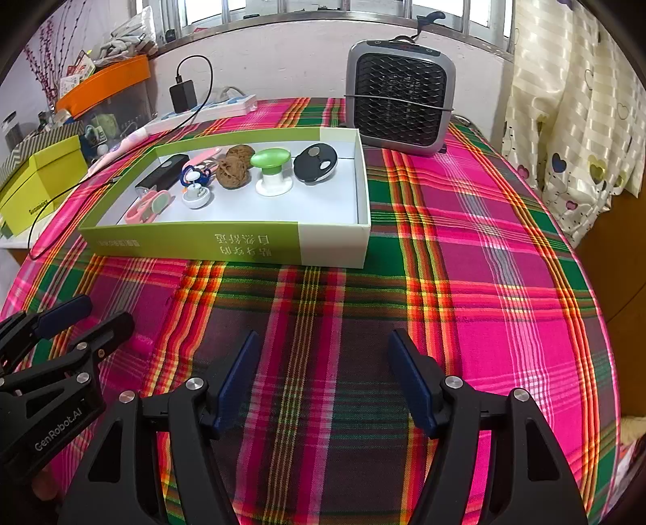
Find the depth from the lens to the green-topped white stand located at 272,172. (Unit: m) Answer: roughly 0.185 metres
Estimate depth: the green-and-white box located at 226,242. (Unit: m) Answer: roughly 0.135 metres
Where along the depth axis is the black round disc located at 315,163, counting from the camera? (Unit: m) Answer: roughly 0.193 metres
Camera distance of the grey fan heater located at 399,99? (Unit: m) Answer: roughly 0.198 metres
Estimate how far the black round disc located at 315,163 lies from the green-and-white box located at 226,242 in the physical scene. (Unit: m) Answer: roughly 0.105 metres
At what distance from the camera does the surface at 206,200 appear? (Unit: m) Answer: roughly 0.187 metres
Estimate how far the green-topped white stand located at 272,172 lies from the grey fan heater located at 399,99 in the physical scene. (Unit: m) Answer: roughly 0.152 metres
